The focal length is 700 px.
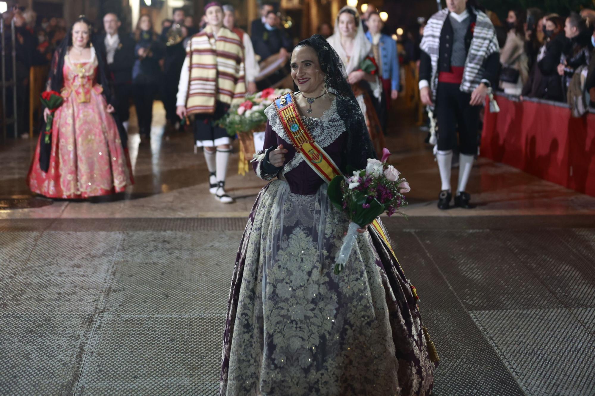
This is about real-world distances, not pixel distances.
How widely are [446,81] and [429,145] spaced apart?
11.5 ft

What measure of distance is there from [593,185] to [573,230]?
1.17 m

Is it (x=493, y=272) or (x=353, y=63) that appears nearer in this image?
(x=493, y=272)

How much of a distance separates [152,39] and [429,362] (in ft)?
27.4

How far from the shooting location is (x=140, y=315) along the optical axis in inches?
156

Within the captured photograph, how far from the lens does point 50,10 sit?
1342 centimetres

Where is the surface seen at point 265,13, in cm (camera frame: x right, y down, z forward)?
(-47, -273, 1027)

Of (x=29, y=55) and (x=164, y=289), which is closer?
(x=164, y=289)

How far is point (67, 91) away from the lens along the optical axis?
623cm

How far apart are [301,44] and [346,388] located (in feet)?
4.64

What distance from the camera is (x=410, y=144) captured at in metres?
9.52

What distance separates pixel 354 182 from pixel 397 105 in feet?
39.9

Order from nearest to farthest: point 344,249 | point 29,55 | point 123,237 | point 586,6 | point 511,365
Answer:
point 344,249 < point 511,365 < point 123,237 < point 586,6 < point 29,55

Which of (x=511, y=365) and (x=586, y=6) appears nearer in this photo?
(x=511, y=365)

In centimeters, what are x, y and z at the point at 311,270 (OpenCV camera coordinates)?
(5, 29, 278)

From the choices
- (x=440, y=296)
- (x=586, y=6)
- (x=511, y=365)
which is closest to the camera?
(x=511, y=365)

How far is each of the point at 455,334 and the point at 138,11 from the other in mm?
14133

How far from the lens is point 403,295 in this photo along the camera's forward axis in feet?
9.61

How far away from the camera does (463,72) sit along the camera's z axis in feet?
19.2

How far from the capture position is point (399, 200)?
9.05 ft

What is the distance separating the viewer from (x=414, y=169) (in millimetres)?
7891

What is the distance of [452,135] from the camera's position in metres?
6.04

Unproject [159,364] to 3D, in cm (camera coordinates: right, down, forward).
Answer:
(-68, 82, 342)
